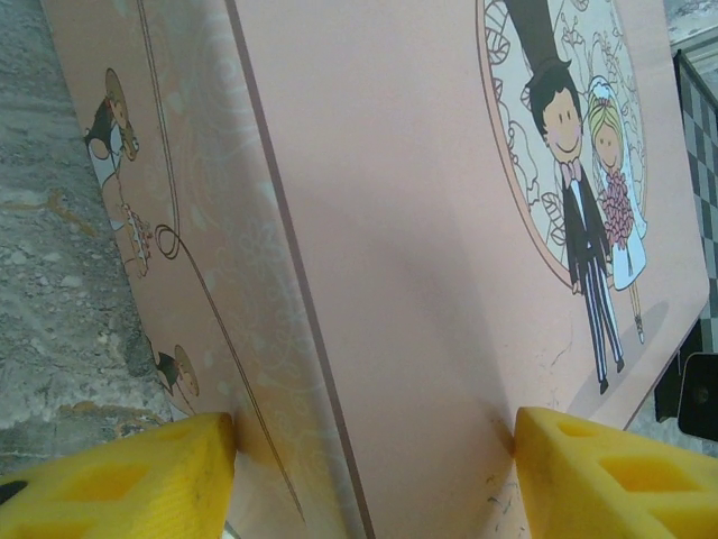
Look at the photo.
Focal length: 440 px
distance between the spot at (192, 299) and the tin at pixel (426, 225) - 1.9 in.
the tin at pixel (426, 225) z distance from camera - 3.1 in.
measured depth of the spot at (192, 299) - 3.4 in.
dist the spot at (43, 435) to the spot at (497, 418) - 4.3 in.
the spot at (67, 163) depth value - 4.5 in.
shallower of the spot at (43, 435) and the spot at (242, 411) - The spot at (242, 411).
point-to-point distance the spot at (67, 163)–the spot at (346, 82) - 3.5 in.
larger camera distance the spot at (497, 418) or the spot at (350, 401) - The spot at (497, 418).
